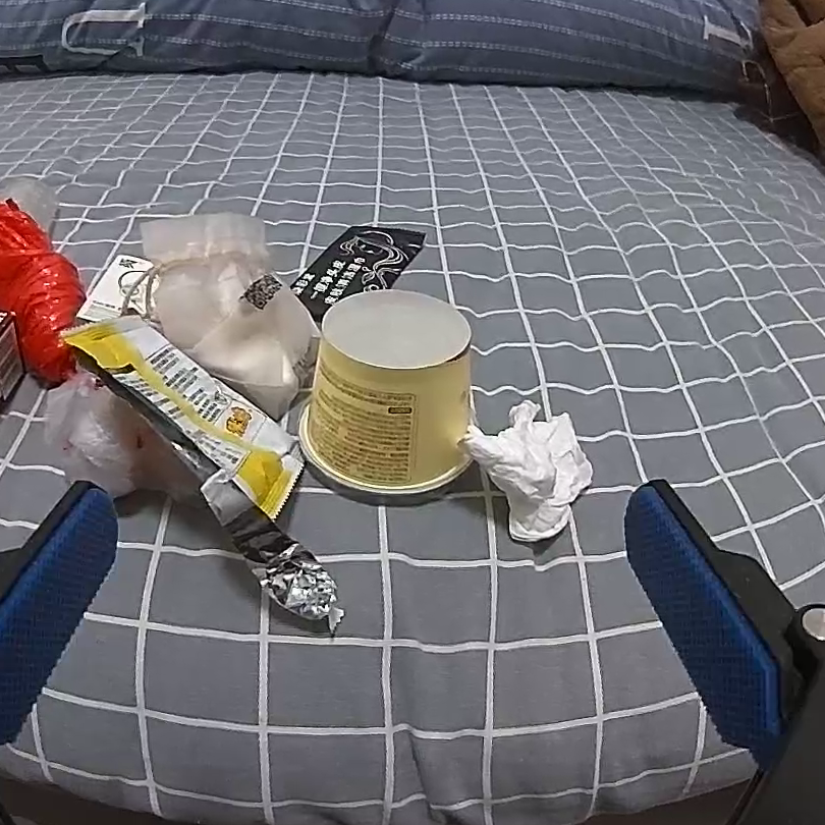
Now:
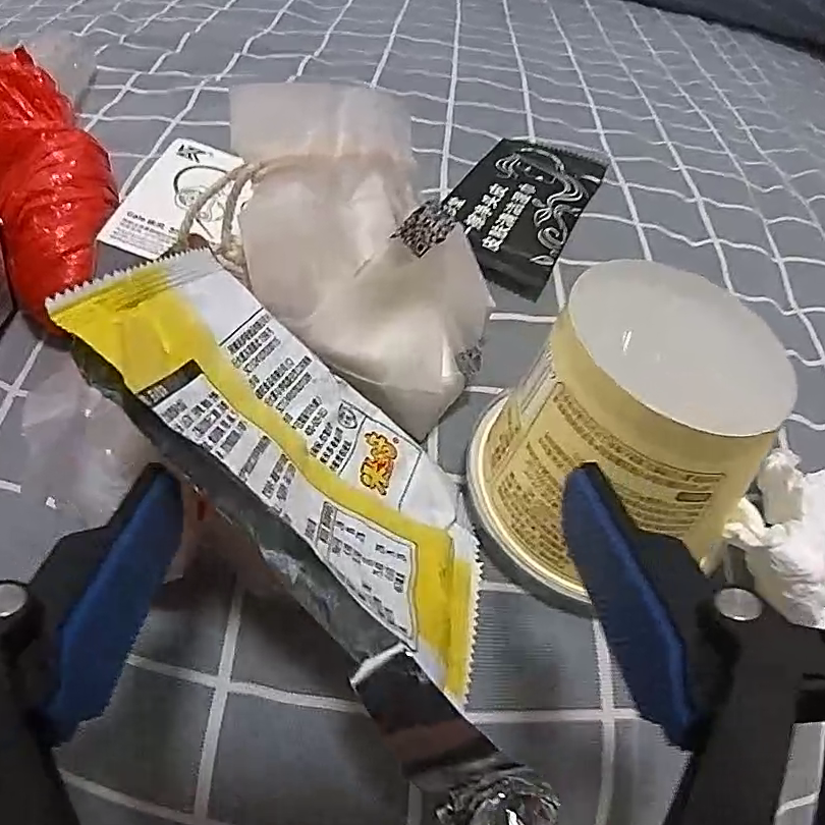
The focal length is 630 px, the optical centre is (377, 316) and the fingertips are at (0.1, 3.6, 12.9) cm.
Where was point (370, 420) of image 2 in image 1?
[234, 400]
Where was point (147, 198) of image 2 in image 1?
[103, 292]
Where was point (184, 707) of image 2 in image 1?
[136, 562]
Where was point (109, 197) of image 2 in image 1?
[80, 294]
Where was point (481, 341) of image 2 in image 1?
[308, 357]
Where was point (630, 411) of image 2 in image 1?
[348, 364]
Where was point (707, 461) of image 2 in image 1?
[397, 385]
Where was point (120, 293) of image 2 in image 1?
[92, 332]
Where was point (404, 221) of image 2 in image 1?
[247, 289]
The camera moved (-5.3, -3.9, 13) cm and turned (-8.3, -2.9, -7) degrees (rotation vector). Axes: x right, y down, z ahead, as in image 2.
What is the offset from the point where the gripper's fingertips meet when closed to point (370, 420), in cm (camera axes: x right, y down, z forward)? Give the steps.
In image 1: (234, 400)
Lens distortion: small
Without the rotation = (234, 400) rotated by (8.3, 2.9, 7) degrees = (265, 292)
Shift in y = 292 - 420 = -128 px
Pixels from centre = 292 - 316 = -24 px
Depth = (focal length * move down - pixels from centre * move ahead) / shift = (630 * (-3.9) - (-24) * 13) / (-128) = (-2457 - (-312)) / (-128) = -2145 / (-128) = 16.8 cm
Right of the camera = (x - centre x) * depth / focal length = (370 - 377) * 16.8 / 630 = -0.2 cm
Down from the camera = (y - centre y) * depth / focal length = (420 - 316) * 16.8 / 630 = 2.8 cm
From the fingertips = (right, down, depth) - fingertips = (-0.2, 2.8, 16.8) - (0.1, 3.6, 12.9) = (-0.3, -0.8, 3.9) cm
Would closing now pinch that exact spot? no
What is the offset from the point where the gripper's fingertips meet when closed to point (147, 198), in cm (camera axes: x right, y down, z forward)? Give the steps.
In image 1: (103, 292)
Lens distortion: significant, but it mostly cancels in the depth
Without the rotation = (103, 292) rotated by (8.3, 2.9, 7) degrees = (146, 170)
Shift in y = 170 - 198 = -28 px
Pixels from centre = 170 - 316 = -146 px
Depth = (focal length * move down - pixels from centre * move ahead) / shift = (630 * (-3.9) - (-146) * 13) / (-28) = (-2457 - (-1898)) / (-28) = -559 / (-28) = 20.0 cm
Right of the camera ≈ -7.8 cm
Down from the camera ≈ -4.0 cm
From the fingertips = (right, down, depth) - fingertips = (-7.8, -4.0, 20.0) - (0.1, 3.6, 12.9) = (-7.9, -7.6, 7.1) cm
Would closing now pinch that exact spot? no
